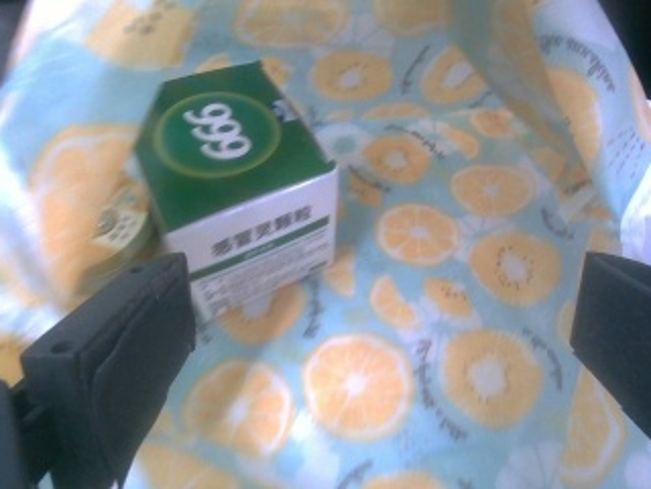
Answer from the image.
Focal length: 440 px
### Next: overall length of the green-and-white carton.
111 mm.

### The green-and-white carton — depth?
176 mm.

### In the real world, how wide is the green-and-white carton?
73 mm.

